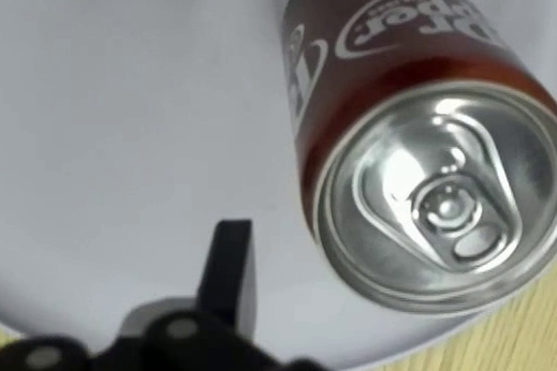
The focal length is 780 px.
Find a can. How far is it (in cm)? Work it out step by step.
Pixel: (437, 152)
Endpoints: (307, 221), (509, 50)
Size in the image = √((509 - 307)² + (221 - 50)²) = 265 px
Actual size ≈ 5.3 cm
Depth = focal length × actual size / size in the image = 780 × 5.3 / 265 = 15.6 cm
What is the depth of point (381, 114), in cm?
14.5
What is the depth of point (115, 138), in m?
0.259
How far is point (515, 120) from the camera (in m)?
0.147
